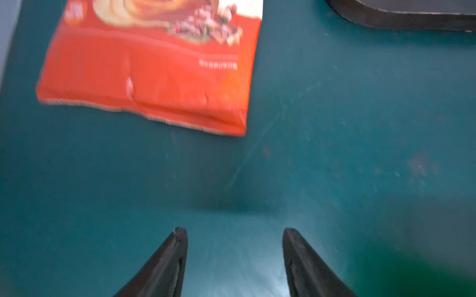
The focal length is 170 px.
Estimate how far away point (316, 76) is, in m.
0.154
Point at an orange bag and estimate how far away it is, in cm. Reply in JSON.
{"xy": [157, 59], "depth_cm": 13.7}
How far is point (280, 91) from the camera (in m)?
0.154
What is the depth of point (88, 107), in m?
0.163
